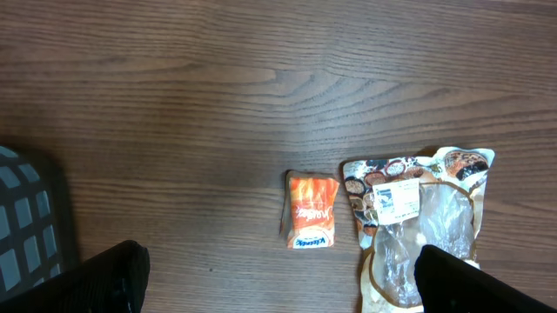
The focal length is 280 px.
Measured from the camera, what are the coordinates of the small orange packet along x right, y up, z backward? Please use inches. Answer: (1.2, -1.2, -10.9)
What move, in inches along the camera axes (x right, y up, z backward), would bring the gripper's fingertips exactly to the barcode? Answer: (4.3, -0.2, -7.5)
